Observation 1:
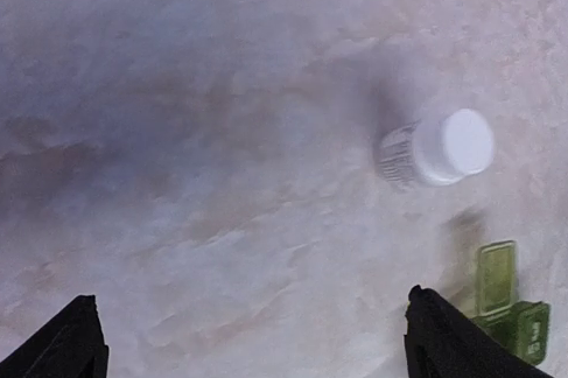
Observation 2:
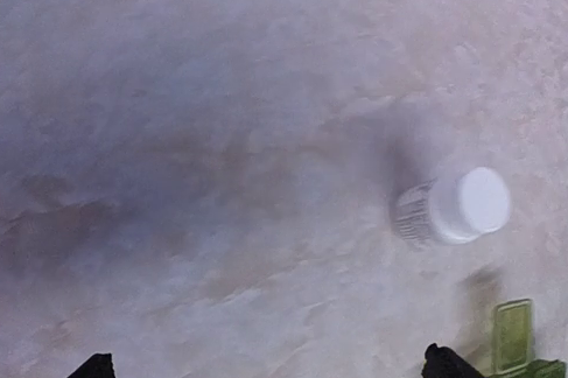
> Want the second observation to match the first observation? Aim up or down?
down
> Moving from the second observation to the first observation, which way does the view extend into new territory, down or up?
down
